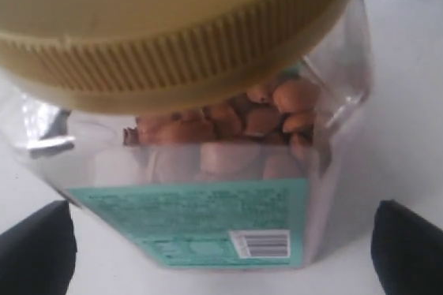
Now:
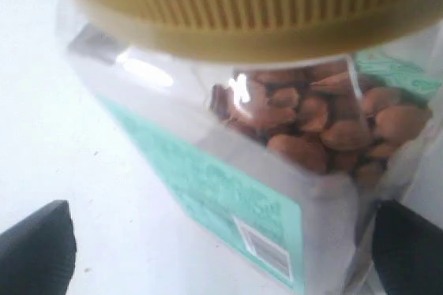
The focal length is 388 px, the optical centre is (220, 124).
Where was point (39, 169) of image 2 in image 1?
out of view
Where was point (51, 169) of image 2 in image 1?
out of view
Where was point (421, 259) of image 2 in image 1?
on the gripper
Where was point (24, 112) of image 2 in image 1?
out of view
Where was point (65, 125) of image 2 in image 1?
out of view
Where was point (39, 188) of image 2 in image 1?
out of view
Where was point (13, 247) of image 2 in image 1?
on the gripper
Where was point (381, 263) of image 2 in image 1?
on the gripper
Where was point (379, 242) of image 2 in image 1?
on the gripper
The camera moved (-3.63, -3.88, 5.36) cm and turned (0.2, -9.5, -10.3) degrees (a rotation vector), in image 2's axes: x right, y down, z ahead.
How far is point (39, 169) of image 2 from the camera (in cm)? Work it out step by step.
In image 1: out of view, so can't triangulate
Estimated depth ≈ 23.2 cm
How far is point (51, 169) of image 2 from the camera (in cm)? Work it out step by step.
In image 1: out of view, so can't triangulate
Estimated depth ≈ 23.1 cm
